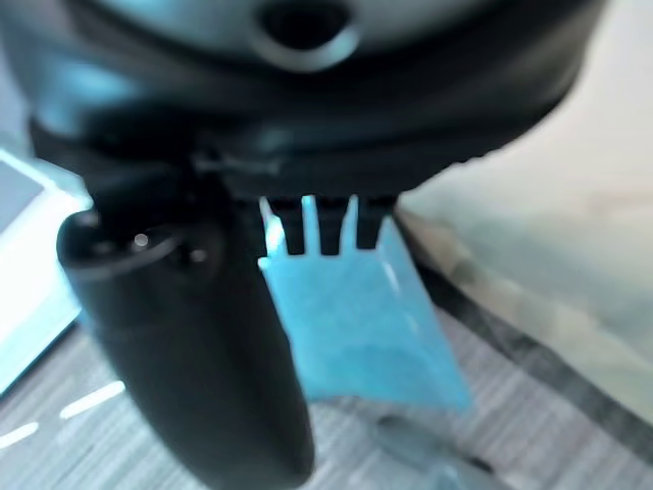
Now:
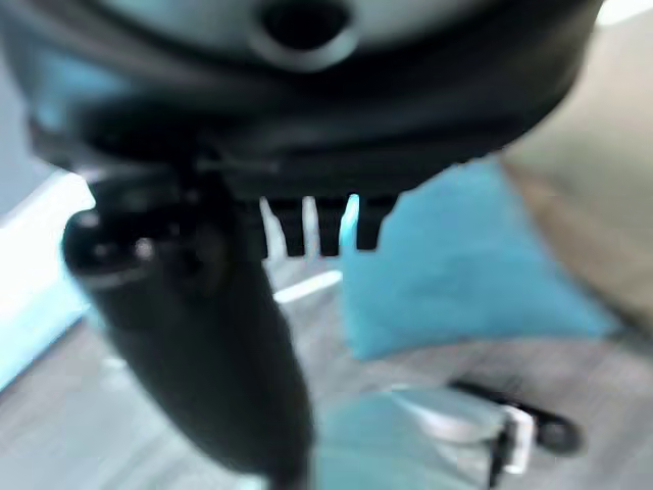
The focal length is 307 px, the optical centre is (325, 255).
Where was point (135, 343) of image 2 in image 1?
on the gripper
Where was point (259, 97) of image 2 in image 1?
on the gripper
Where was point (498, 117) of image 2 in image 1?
on the gripper
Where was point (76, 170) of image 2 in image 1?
on the gripper
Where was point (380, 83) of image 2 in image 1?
on the gripper
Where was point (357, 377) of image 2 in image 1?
hidden
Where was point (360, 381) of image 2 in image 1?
hidden
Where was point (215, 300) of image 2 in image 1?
on the gripper
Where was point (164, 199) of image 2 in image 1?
on the gripper
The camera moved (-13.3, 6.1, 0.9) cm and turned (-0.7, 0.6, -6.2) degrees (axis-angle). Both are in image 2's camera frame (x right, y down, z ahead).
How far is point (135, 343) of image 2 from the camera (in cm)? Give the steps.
Match in image 1: it moves with the camera, so can't triangulate
Depth ≈ 6.7 cm
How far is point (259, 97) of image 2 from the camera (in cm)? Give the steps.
Match in image 1: it moves with the camera, so can't triangulate
Depth ≈ 4.7 cm
